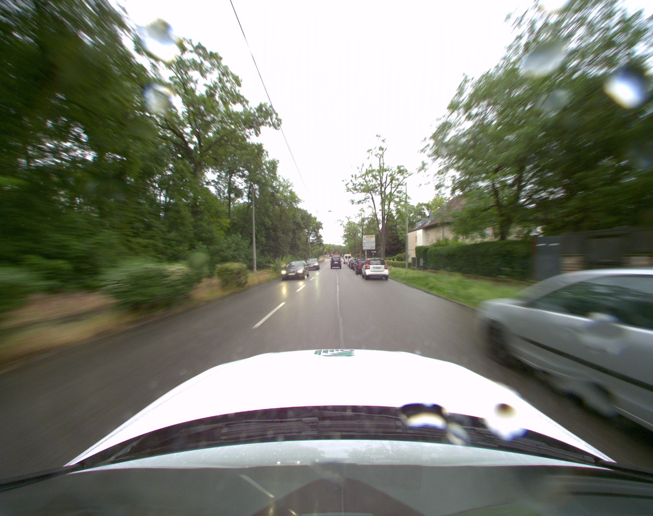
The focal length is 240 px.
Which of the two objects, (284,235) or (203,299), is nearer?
(203,299)

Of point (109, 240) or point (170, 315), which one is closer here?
point (170, 315)

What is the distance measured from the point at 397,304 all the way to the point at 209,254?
2020 centimetres

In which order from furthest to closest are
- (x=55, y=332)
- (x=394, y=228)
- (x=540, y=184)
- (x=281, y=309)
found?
(x=394, y=228), (x=540, y=184), (x=281, y=309), (x=55, y=332)

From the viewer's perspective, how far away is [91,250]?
10767mm

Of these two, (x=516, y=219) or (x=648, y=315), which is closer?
(x=648, y=315)

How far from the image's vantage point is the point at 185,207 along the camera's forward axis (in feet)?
69.3

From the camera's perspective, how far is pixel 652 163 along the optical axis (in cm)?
661

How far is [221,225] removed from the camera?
25.1m

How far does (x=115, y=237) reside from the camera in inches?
443

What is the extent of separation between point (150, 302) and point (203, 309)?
69.5 inches

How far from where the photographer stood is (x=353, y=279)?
57.5ft

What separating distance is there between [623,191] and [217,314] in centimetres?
1279

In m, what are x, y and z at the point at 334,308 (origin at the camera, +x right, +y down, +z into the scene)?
(0.09, 1.52, 7.34)

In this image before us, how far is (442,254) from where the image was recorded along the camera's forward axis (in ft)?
64.5

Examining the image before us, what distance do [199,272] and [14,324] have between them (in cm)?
517

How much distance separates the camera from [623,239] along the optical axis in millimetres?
7183

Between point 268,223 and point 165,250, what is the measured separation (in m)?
19.0

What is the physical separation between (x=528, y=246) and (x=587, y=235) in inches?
106

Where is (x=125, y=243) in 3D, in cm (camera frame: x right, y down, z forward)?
(-1188, -73, 1409)

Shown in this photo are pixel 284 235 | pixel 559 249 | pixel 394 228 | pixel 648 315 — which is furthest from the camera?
pixel 394 228

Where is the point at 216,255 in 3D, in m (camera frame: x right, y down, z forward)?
(-10.78, -0.12, 23.04)

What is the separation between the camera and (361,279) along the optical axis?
55.6 ft
